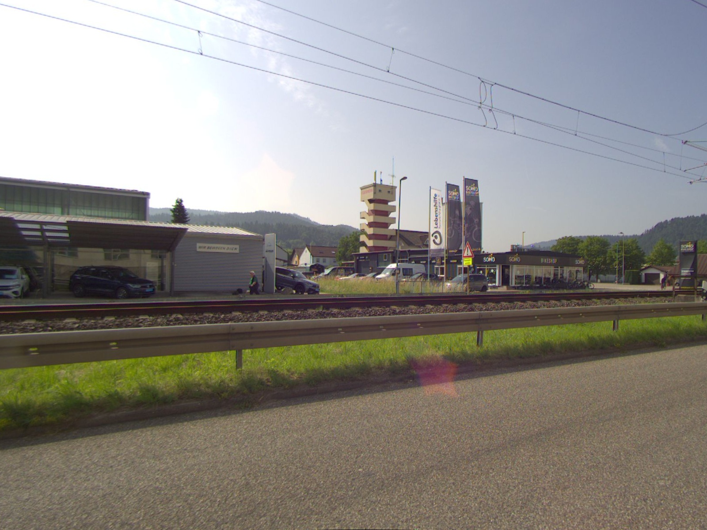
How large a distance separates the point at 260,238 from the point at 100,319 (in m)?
22.9

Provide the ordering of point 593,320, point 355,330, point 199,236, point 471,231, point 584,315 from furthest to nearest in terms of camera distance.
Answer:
1. point 471,231
2. point 199,236
3. point 593,320
4. point 584,315
5. point 355,330

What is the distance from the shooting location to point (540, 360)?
22.3ft

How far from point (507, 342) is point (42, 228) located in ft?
76.8

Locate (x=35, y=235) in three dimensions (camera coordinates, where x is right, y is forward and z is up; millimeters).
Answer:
(-16377, 22990, 1471)

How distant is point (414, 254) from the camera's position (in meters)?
63.7

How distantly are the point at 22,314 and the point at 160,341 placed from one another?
17.8 ft

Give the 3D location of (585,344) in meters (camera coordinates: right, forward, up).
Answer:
(4.18, 7.68, -1.38)

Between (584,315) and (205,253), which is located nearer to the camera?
(584,315)

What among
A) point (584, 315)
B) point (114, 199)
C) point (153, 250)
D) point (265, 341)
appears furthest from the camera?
point (114, 199)

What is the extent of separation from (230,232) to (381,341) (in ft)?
80.2

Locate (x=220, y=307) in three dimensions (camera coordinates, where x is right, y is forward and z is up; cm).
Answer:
(-306, 1016, -94)

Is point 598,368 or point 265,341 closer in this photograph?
point 265,341

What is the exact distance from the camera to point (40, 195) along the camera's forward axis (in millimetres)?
35208

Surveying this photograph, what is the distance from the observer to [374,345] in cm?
708

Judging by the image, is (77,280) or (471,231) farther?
(471,231)

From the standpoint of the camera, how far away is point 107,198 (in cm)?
3741

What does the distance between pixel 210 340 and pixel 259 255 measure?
2640cm

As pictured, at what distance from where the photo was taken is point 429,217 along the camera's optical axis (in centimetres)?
3903

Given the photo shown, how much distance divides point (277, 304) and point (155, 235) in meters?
17.6

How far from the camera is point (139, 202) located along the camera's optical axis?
127ft

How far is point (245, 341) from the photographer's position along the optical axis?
5206 millimetres

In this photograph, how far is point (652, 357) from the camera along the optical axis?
283 inches
